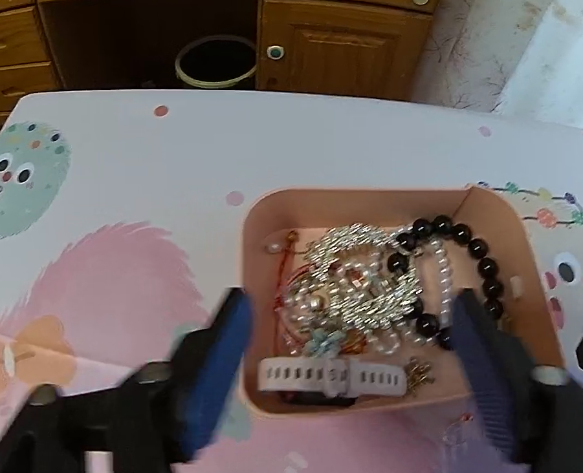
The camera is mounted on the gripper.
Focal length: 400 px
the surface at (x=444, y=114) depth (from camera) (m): 0.336
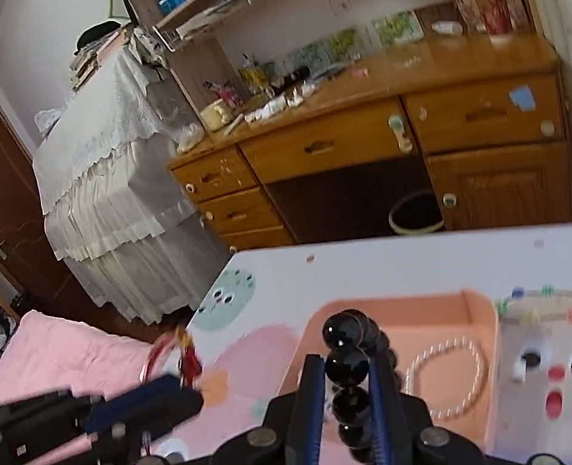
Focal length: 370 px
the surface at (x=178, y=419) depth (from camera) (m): 0.150
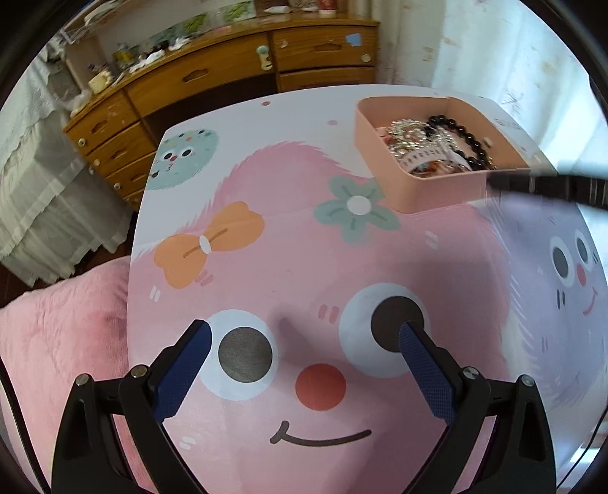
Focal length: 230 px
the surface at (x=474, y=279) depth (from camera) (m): 0.158
